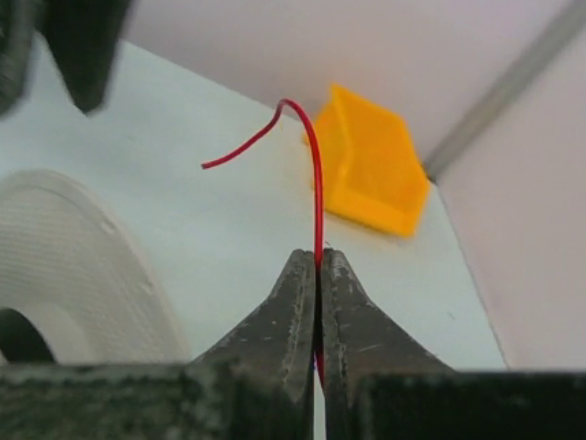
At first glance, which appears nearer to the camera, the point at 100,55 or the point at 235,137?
the point at 100,55

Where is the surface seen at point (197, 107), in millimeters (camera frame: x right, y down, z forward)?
(-110, -130, 679)

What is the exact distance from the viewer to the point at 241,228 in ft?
1.906

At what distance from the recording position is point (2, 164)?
1.560 ft

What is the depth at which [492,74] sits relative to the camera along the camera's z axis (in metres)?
0.831

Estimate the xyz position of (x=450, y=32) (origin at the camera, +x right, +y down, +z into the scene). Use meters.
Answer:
(0.214, -0.255, 0.777)

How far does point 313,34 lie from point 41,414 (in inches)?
30.65

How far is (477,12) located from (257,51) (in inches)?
11.73

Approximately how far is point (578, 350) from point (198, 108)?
0.499 metres

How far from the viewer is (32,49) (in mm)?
213

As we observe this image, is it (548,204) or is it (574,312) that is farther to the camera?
(548,204)

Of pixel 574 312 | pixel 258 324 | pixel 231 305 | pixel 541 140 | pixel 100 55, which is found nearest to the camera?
pixel 258 324

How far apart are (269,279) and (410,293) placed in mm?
191

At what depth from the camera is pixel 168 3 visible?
2.380 ft

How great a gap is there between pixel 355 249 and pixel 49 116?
341mm

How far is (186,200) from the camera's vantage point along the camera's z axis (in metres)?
0.566

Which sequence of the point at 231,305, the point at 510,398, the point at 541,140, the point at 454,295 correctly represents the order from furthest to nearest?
the point at 541,140 → the point at 454,295 → the point at 231,305 → the point at 510,398

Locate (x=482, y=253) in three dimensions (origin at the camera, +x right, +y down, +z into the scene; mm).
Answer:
(259, 45, 790)

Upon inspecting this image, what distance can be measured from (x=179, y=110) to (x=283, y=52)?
19.8 cm

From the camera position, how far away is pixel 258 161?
0.673 meters

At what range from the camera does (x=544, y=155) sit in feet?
2.462

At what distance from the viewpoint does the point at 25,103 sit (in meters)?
0.533
